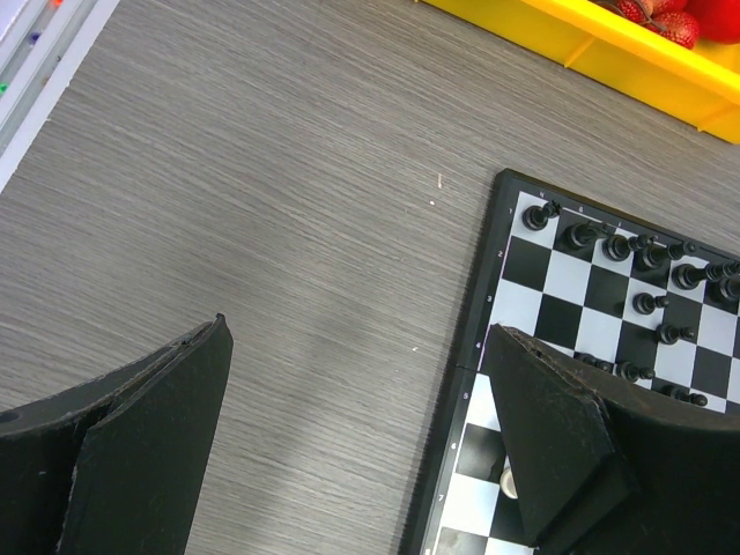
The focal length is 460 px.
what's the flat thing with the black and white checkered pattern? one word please chessboard
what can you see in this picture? a chessboard with pieces on it, a yellow bin with red things inside, part of a white container and two dark gripper fingers, all over a grey wood-look surface.
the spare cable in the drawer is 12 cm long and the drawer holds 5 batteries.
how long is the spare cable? 12 cm
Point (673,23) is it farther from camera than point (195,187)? yes
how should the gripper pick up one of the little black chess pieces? close gently around just that piece and lift it straight up so its neighbours don't get knocked over.
